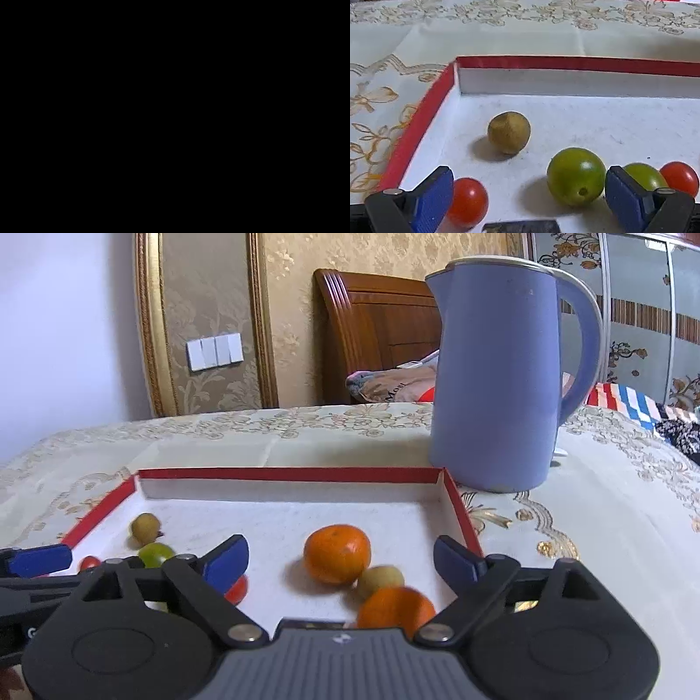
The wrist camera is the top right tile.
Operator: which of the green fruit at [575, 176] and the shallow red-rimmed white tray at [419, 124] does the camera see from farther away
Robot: shallow red-rimmed white tray
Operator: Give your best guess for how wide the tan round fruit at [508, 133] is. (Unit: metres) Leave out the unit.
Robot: 0.029
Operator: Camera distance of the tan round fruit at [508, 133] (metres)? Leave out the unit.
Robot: 0.230
